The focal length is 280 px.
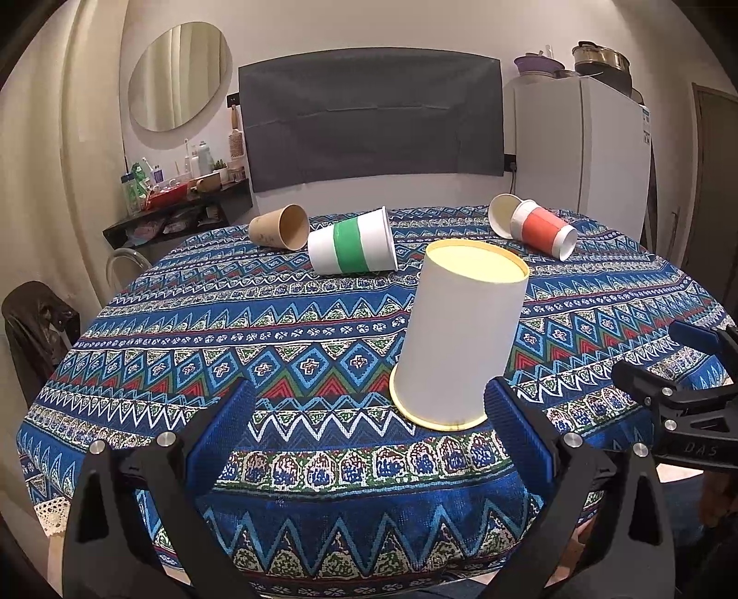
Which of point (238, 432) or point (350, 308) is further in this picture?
point (350, 308)

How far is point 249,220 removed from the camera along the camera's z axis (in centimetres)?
120.2

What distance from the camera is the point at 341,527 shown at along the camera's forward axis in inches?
4.03

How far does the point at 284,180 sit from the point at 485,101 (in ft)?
3.262

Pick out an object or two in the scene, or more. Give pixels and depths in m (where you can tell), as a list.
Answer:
- orange band (540,228)
- white fridge (586,152): 0.667 m
- cluttered shelf (180,203): 0.880 m
- patterned tablecloth (277,323): 0.258 m
- green band (353,249)

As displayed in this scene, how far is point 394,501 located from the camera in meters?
0.113

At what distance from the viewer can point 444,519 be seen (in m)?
0.101

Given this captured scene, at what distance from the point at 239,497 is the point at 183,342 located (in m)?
0.179

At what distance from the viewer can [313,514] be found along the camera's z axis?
10.8 cm

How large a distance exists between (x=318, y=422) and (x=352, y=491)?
1.97 inches

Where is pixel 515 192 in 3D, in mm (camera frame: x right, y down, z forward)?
(735, -535, 1201)

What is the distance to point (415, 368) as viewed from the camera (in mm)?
146

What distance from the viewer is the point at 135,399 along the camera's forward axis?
164 mm

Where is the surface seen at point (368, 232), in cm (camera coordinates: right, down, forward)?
(0.1, -7.0, 28.7)

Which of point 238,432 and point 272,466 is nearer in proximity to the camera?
point 238,432

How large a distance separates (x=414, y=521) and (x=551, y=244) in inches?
14.82

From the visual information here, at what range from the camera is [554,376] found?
17.2cm

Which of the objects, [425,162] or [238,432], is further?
[425,162]
